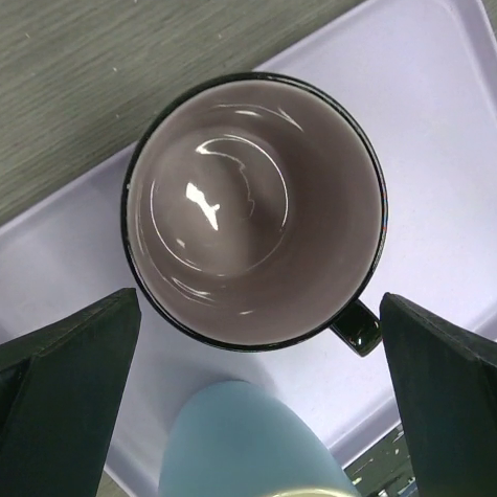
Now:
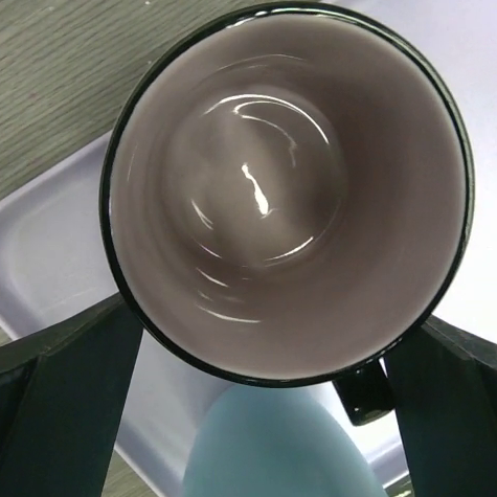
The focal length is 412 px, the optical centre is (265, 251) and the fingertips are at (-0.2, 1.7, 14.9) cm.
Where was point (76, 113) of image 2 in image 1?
[54, 158]
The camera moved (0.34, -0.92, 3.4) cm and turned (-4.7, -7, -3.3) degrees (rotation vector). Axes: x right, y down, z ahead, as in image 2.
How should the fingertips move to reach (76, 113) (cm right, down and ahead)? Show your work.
In image 1: (54, 158)
Lens distortion: small
With the camera's turn undone = (54, 158) rotated by (4.7, 7, 3.3) degrees = (117, 117)
Shift in x = 117 − 76 = 41 px
Pixels from centre = 117 − 265 = -148 px
Depth = (focal length × move right − pixels from centre × move ahead) ÷ shift = (412 × 0.34 − (-148) × 3.4) ÷ 41 = (140.08 − (-503.2)) ÷ 41 = 643.28 ÷ 41 = 15.7 cm
Right of the camera = (x − centre x) × depth ÷ focal length = (76 − 265) × 15.7 ÷ 412 = -7.2 cm
Down from the camera = (y − centre y) × depth ÷ focal length = (113 − 251) × 15.7 ÷ 412 = -5.3 cm
Offset = (right, down, depth) − fingertips = (-7.2, -5.3, 15.7) − (-0.2, 1.7, 14.9) = (-7.0, -7.0, 0.8) cm
Is that point where the fingertips would close? no
